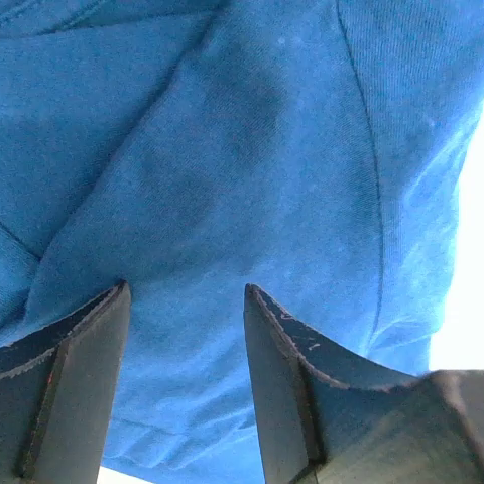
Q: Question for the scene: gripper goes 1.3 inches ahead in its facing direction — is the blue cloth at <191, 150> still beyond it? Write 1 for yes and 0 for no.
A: 0
